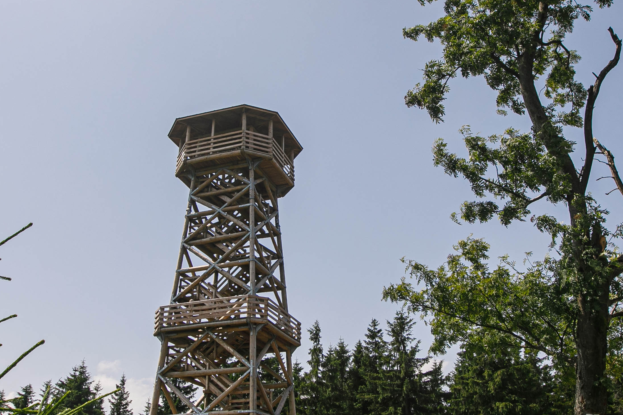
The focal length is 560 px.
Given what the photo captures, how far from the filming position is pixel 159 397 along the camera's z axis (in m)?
16.8

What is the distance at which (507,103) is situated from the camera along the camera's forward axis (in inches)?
421

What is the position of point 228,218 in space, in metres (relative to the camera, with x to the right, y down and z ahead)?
(-2.92, 0.39, 19.59)

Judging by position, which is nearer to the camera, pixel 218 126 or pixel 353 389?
pixel 218 126

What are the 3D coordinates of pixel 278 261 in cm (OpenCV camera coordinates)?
(-114, 191, 1947)

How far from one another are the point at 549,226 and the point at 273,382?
12008mm

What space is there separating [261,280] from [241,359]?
9.59 feet

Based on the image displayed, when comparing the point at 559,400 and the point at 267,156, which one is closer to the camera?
the point at 267,156

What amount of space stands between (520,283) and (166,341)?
12.1 m

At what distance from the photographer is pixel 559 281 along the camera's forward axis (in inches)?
328

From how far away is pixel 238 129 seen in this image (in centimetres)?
2101

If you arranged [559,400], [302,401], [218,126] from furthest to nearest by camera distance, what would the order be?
[302,401], [559,400], [218,126]

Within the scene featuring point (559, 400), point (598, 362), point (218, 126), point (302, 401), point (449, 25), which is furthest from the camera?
point (302, 401)

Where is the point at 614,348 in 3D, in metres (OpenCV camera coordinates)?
(5.27, 2.45, 9.64)

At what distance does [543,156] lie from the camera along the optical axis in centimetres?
891

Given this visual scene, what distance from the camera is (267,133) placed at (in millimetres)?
21040

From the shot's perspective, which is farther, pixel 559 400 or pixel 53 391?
pixel 559 400

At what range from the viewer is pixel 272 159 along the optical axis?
66.5ft

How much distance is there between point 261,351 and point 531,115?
11168 millimetres

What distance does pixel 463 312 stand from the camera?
9160 mm

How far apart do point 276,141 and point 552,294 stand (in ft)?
47.3

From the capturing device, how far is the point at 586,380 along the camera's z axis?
7781 mm

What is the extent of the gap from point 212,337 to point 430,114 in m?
9.81
